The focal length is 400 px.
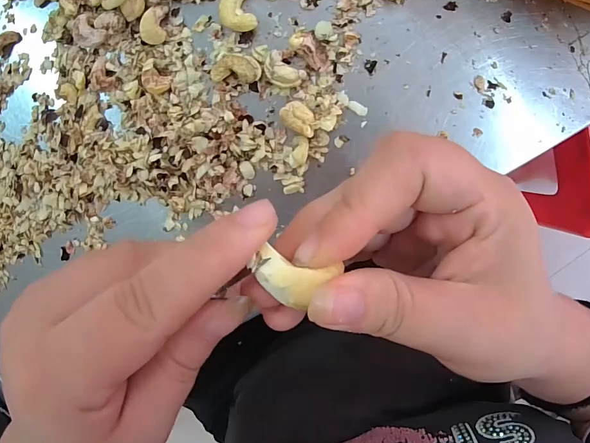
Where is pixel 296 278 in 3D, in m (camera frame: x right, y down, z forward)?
(0.000, 0.015, 0.102)

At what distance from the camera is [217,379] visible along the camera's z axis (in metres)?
0.394

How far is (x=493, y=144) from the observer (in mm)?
195

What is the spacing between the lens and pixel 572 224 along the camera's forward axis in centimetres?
46.0

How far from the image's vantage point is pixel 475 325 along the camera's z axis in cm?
10.2

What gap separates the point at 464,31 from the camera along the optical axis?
183mm

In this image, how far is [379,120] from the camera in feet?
0.647

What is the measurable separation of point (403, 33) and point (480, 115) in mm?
60

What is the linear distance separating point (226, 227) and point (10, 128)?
21.9 centimetres

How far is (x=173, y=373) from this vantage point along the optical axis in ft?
0.346

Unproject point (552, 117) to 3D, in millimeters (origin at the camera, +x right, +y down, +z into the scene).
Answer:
(147, -63, 189)

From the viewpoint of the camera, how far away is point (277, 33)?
0.625 ft

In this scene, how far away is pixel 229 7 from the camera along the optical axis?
0.598 ft

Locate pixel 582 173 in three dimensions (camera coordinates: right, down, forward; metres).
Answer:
(0.367, -0.070, 0.412)
